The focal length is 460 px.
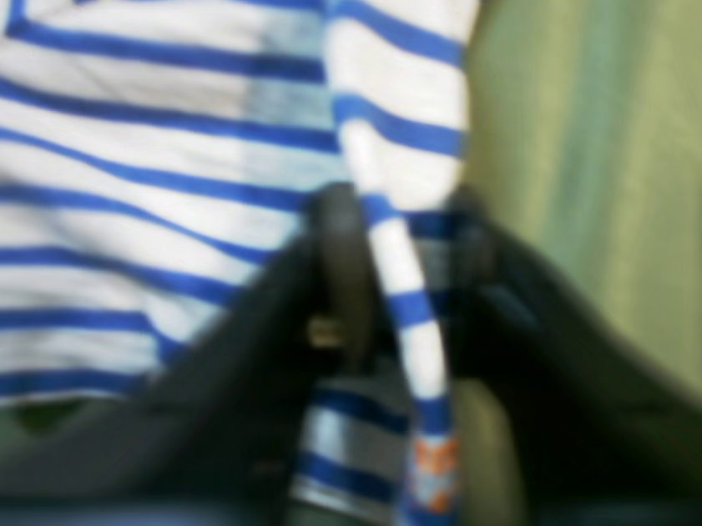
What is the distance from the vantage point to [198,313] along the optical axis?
0.11 metres

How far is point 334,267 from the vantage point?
0.297 feet

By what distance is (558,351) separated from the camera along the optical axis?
0.06 meters

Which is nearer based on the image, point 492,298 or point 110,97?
point 492,298

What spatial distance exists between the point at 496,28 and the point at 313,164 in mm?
60

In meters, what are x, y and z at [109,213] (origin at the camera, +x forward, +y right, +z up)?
(0.119, -0.058, 0.012)

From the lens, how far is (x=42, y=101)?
0.405 ft

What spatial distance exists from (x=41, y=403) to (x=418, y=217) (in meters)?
0.10

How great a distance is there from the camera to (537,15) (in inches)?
4.41

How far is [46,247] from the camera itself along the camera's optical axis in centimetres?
12.3

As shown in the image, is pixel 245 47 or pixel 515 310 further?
pixel 245 47

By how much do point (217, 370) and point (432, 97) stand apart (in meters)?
0.07

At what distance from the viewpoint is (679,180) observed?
104 mm

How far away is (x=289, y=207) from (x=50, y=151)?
0.06 metres

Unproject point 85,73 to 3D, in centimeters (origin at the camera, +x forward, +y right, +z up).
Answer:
(11.9, -6.4, 4.7)

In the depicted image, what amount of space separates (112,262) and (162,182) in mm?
23

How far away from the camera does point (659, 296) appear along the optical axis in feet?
0.34

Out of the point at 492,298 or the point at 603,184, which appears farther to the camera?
the point at 603,184

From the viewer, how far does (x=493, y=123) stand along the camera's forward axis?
114mm

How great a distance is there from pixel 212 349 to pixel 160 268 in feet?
0.17

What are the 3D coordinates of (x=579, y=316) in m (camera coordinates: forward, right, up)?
(0.068, 0.036, -0.008)
